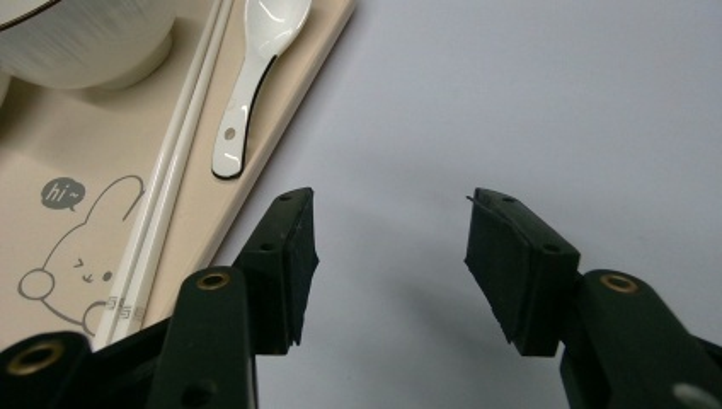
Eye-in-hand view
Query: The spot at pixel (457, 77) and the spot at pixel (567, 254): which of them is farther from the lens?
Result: spot at pixel (457, 77)
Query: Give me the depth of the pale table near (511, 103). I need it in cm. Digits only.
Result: 16.4
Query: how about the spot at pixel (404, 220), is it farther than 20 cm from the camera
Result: no
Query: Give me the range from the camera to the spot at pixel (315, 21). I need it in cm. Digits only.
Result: 21.3
